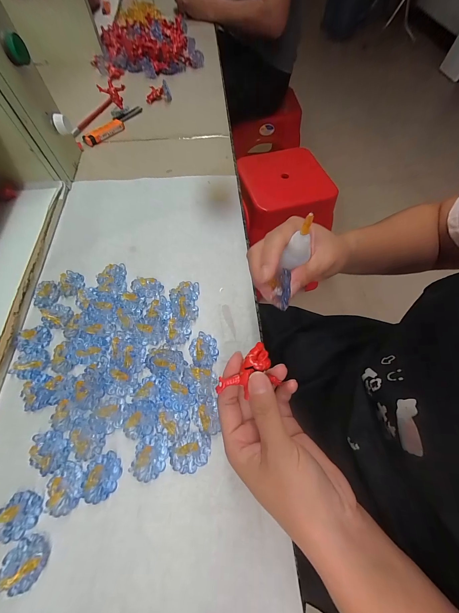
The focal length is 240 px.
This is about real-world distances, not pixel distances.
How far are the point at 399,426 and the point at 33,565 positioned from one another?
309mm

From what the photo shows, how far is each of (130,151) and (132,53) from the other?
30.1 centimetres

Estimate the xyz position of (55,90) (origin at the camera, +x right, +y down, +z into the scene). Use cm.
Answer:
(-45.3, -56.1, 63.2)

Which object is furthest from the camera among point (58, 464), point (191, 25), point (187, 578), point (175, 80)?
point (191, 25)

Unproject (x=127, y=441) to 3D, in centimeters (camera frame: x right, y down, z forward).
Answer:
(-9.7, 12.7, 22.9)

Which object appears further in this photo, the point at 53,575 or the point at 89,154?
the point at 89,154

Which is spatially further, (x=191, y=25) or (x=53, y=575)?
(x=191, y=25)

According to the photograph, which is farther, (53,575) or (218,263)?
(218,263)

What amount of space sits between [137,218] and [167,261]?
0.098 metres

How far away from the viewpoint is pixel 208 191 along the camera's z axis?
1.266 ft

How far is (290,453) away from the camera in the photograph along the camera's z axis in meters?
0.151

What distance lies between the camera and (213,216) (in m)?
0.364

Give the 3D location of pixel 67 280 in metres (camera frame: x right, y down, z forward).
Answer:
(-0.205, -0.032, 0.307)

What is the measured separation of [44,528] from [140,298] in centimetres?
21.8

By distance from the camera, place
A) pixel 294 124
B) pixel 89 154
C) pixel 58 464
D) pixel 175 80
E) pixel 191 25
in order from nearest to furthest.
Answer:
pixel 58 464 < pixel 89 154 < pixel 175 80 < pixel 191 25 < pixel 294 124

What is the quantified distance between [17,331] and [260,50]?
985 millimetres

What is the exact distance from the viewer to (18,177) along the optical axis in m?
0.349

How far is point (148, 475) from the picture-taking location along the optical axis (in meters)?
0.214

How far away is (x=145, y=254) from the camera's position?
331 mm

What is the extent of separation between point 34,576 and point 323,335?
14.95 inches

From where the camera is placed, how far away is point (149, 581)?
0.188 metres

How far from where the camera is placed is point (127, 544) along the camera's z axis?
0.648 feet

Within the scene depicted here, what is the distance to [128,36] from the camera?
21.70 inches
